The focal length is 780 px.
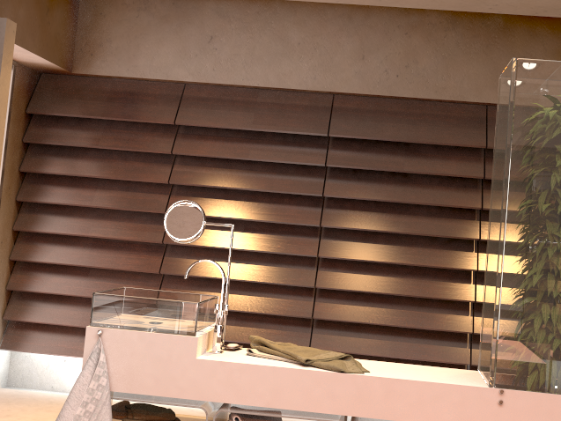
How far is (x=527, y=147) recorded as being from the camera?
9.13ft

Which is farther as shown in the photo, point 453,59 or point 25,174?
point 25,174

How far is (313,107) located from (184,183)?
950mm

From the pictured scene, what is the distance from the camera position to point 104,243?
202 inches

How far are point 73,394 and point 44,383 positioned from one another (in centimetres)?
250

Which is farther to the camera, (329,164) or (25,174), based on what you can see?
(25,174)

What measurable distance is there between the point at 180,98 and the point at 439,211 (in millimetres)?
1818

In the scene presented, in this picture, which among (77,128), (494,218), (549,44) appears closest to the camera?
(494,218)

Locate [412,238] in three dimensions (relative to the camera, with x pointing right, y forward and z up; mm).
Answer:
(827, 4849, -173)

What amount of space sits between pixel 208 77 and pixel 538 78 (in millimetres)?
2697

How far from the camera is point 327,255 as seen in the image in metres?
4.83

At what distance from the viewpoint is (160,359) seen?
9.69ft

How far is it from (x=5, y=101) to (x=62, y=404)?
5.88 ft

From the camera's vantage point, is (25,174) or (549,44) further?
(25,174)

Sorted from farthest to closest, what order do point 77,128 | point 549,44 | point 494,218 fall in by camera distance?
point 77,128 > point 549,44 > point 494,218

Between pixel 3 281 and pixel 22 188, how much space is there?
60 cm

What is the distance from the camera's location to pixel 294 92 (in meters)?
5.05

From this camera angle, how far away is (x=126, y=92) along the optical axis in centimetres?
516

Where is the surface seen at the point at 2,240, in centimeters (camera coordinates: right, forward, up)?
(-173, 502, -19)

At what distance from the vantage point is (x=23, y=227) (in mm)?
5119

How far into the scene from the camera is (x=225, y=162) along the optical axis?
5.03 meters

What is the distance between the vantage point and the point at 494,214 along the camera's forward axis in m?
2.97

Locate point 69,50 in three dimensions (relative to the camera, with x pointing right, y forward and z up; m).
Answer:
(-1.36, 5.11, 1.03)
